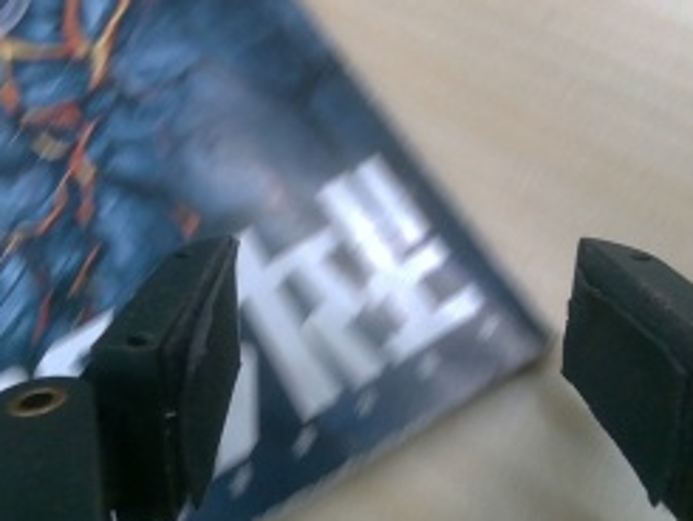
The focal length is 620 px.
I'd like to know which is nearer the camera: the spot at (386,465) or the spot at (159,431). Answer in a sentence.
The spot at (159,431) is closer.
How far from the camera would you say the spot at (581,321) is? Answer in a sentence.
I'd say 8.6 centimetres.
I want to know how far the spot at (301,276) is from the camera. Answer in a sentence.
The depth is 13.0 centimetres.
Check whether the spot at (606,332) lies at a greater depth than the spot at (437,431). (Y/N)
N.
